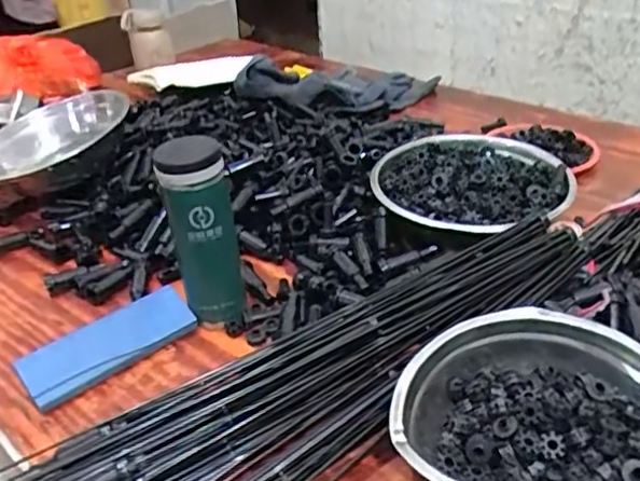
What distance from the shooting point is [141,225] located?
2.569ft

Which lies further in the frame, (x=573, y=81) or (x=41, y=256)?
(x=573, y=81)

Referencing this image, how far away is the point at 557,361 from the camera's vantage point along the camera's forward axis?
545mm

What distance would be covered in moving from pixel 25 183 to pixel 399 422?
65.5 cm

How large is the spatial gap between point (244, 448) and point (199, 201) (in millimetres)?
219

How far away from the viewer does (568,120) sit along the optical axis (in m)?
1.023

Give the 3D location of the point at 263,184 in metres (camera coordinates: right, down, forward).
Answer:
(-0.070, -0.069, 0.796)

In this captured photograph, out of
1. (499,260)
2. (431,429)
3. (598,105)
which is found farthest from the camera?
(598,105)

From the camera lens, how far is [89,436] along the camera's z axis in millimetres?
506

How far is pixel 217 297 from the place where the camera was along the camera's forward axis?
62.8 centimetres

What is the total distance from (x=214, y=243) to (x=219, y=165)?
7.3 centimetres

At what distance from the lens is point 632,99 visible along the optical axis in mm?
1750

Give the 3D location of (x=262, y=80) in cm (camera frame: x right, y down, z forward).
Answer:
(-8.0, -22.3, 89.0)

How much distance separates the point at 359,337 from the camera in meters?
0.546

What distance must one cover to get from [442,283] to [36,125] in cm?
72.0

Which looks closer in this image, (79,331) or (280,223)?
(79,331)

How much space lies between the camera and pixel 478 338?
0.523 m

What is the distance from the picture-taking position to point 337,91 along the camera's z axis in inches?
38.80

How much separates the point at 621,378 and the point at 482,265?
151mm

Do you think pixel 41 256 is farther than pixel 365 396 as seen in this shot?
Yes

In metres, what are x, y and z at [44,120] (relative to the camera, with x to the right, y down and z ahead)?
(-0.425, -0.186, 0.988)

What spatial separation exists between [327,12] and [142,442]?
2.093m

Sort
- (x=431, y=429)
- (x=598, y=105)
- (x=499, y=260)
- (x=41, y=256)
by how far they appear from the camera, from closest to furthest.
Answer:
(x=431, y=429) → (x=499, y=260) → (x=41, y=256) → (x=598, y=105)
